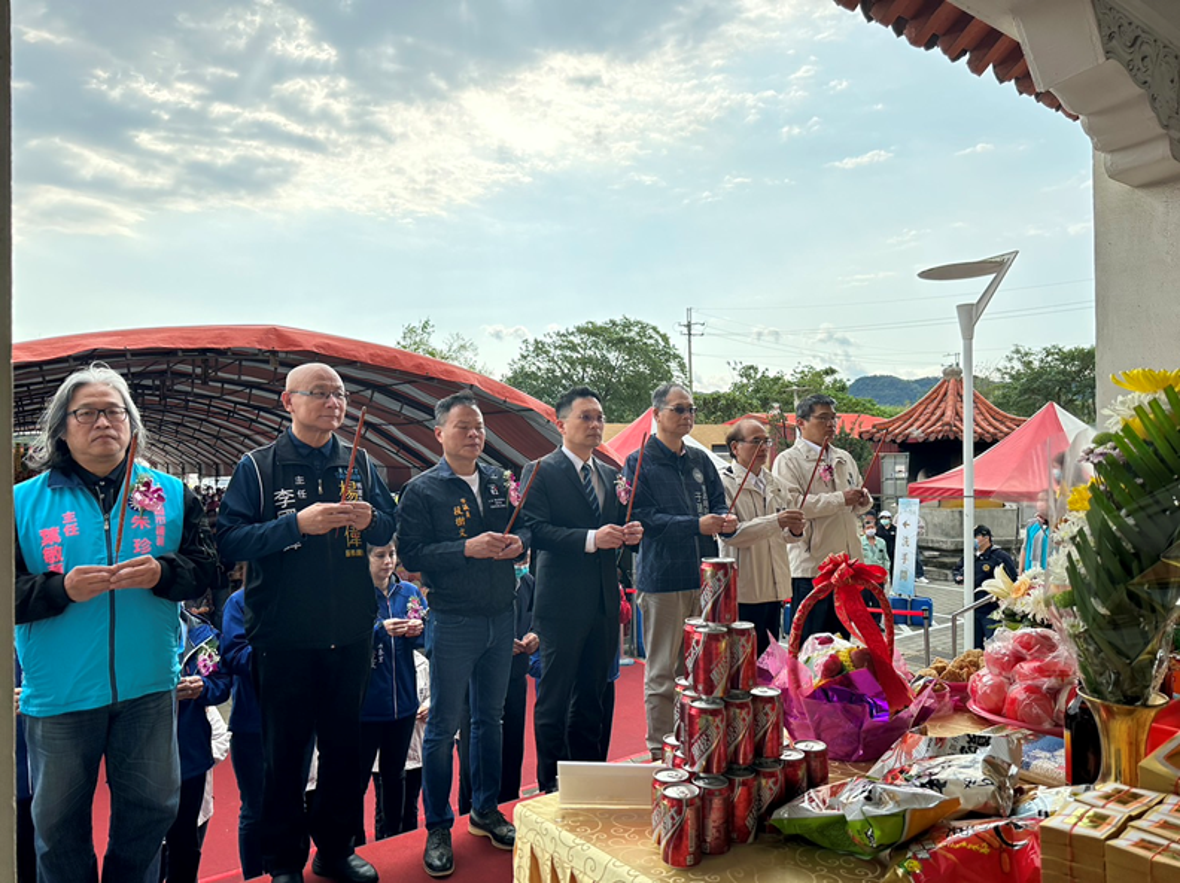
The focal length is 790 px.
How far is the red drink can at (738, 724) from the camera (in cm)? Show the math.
Opposite edges: (738, 691), (741, 766)
True span ≈ 12.1 cm
Span in the image = √((741 - 738)² + (766 - 691)²) = 75 px
Distance from the camera = focal length × true span / span in the image = 790 × 12.1 / 75 = 127.5 cm
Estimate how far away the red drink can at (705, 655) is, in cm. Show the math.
Opposite edges: (707, 622), (707, 697)
True span ≈ 12.2 cm
Span in the image = 697 - 622 = 75 px
Distance from the camera = focal length × true span / span in the image = 790 × 12.2 / 75 = 128.5 cm
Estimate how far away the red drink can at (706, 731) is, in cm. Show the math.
Opposite edges: (707, 698), (707, 774)
True span ≈ 11.7 cm
Span in the image = 774 - 698 = 76 px
Distance from the camera = focal length × true span / span in the image = 790 × 11.7 / 76 = 121.6 cm
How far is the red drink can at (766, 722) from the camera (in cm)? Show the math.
Opposite edges: (765, 686), (770, 759)
True span ≈ 11.9 cm
Span in the image = √((770 - 765)² + (759 - 686)²) = 73 px
Distance from the camera = focal length × true span / span in the image = 790 × 11.9 / 73 = 128.8 cm
